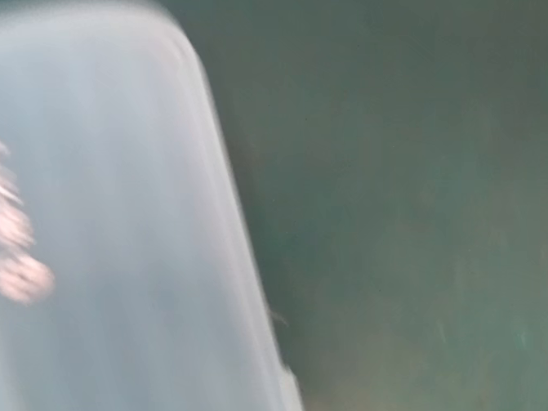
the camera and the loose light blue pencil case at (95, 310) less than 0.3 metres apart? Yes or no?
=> Yes.
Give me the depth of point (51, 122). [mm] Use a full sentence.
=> Relative to the camera, point (51, 122) sits at a depth of 147 millimetres.
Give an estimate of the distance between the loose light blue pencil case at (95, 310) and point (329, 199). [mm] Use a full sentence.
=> As the crow flies, the loose light blue pencil case at (95, 310) to point (329, 199) is 73 millimetres.
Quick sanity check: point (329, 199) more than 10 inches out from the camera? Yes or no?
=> No.
